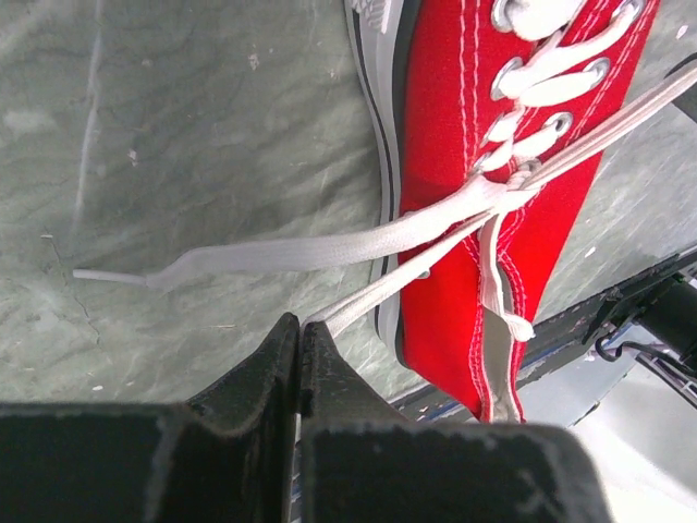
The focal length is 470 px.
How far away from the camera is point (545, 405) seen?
2.098 feet

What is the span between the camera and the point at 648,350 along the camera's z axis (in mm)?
503

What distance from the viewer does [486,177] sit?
13.3 cm

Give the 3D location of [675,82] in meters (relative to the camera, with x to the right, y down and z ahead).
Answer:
(0.106, -0.058, 0.157)

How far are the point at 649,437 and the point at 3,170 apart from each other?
1.12 m

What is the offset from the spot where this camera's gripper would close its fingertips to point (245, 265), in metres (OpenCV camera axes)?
(-0.019, -0.017, 0.001)

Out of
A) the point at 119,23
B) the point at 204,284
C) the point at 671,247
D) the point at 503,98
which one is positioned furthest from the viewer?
the point at 671,247

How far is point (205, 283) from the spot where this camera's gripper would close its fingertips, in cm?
3.6

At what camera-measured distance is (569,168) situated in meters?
0.15

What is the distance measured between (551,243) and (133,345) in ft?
0.49

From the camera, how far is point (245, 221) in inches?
5.78

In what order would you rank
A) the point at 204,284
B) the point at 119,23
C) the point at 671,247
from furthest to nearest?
the point at 671,247 → the point at 204,284 → the point at 119,23

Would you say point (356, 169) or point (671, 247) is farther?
point (671, 247)

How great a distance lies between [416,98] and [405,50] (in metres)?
0.01

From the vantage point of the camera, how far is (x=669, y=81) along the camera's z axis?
0.522 ft

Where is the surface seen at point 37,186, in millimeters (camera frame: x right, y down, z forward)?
(-72, -17, 105)

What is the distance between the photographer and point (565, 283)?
14.19 inches

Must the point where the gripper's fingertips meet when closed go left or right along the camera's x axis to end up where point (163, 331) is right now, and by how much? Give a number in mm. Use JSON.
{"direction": "left", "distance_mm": 49}

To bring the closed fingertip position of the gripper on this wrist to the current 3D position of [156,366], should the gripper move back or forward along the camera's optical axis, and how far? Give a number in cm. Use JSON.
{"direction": "forward", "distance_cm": 1.9}

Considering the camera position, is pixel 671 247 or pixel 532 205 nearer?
pixel 532 205

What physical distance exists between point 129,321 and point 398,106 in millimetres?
105

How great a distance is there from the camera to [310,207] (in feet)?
0.52

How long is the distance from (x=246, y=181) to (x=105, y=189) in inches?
1.53

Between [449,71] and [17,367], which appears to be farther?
[17,367]

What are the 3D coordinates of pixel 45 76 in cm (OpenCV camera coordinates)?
(-6.2, -3.8, 9.2)

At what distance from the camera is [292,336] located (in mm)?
118

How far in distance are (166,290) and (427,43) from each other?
0.340ft
